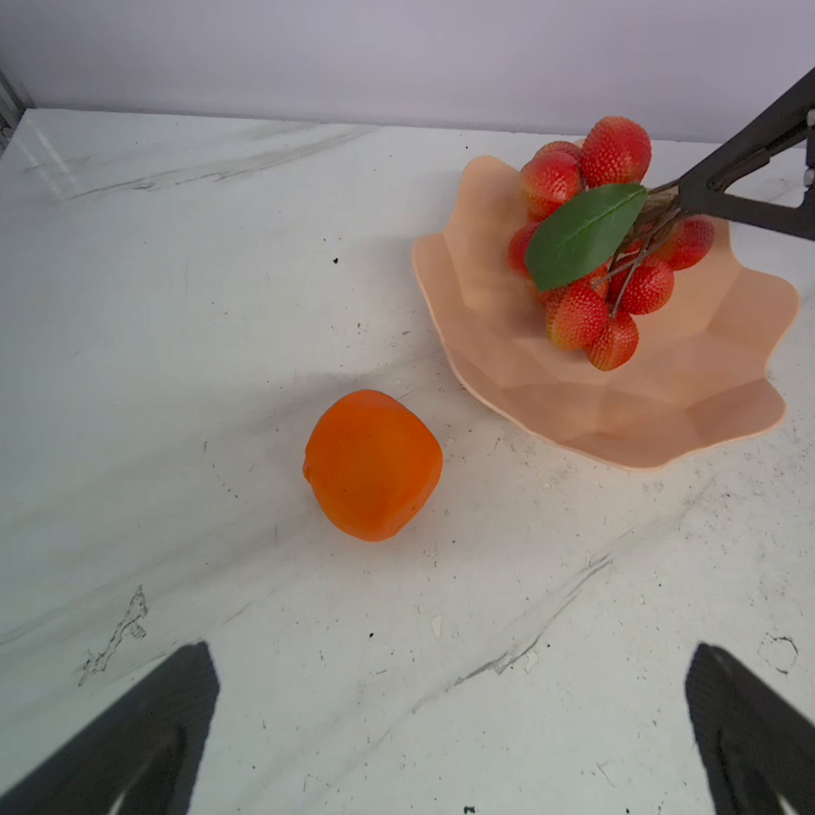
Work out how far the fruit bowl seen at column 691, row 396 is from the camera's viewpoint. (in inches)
~12.6 inches
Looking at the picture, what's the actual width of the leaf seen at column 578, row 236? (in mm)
~37 millimetres
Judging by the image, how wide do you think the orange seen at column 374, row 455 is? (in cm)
~6.9 centimetres
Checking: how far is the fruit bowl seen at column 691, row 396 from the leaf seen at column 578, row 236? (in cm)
~13.4 centimetres
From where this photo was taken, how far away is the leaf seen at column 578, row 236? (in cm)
~26.1 centimetres
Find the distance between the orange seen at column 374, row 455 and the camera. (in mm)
~243 millimetres
